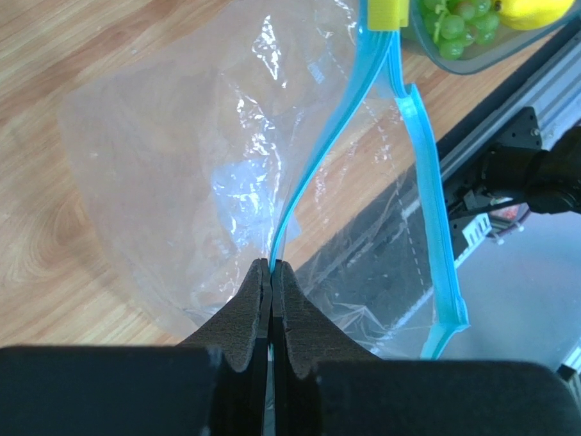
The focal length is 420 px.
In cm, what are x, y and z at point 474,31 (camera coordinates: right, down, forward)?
(15.7, -16.0, 36.0)

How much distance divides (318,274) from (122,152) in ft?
0.775

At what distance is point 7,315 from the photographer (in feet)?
0.999

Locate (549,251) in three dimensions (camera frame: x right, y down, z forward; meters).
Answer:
(0.411, 0.053, 0.672)

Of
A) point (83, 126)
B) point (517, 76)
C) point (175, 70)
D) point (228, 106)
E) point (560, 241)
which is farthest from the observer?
point (560, 241)

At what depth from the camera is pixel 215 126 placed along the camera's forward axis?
13.87 inches

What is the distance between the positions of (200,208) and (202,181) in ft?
0.076

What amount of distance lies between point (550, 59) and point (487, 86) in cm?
14.1

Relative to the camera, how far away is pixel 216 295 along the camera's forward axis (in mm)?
386

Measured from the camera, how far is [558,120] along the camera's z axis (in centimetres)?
60.3

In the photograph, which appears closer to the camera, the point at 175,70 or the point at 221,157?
the point at 175,70

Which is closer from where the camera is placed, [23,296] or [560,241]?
[23,296]

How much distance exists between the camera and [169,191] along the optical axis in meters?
0.348

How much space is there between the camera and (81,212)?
31.5 centimetres

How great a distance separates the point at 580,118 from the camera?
60.0 centimetres

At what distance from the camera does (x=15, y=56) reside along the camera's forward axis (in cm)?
27.3

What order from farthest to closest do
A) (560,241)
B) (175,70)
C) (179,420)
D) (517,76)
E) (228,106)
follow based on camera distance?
1. (560,241)
2. (517,76)
3. (228,106)
4. (175,70)
5. (179,420)

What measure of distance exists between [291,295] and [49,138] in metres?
0.268

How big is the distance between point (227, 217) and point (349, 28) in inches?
8.07

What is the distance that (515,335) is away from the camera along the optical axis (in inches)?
26.59

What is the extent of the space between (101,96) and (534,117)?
0.535 meters

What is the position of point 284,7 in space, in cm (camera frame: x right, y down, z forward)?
(-0.6, -18.2, 35.8)

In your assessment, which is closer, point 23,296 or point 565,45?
point 23,296
